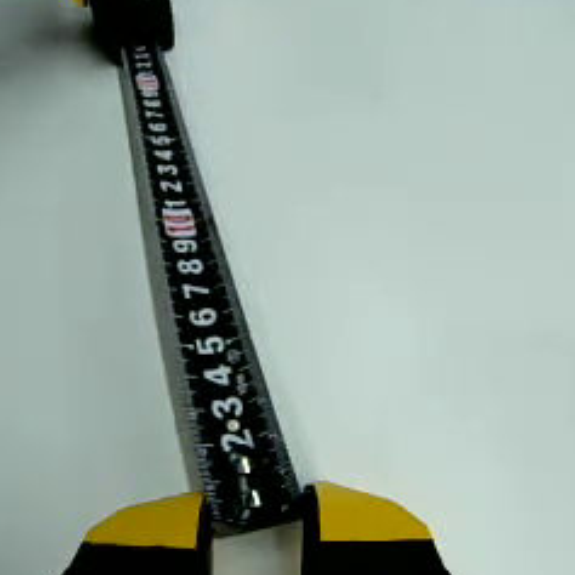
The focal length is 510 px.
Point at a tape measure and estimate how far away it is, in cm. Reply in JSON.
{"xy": [248, 481], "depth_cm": 11.6}
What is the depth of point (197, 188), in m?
0.189
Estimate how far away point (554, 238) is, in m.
0.170
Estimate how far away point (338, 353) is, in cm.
15.2
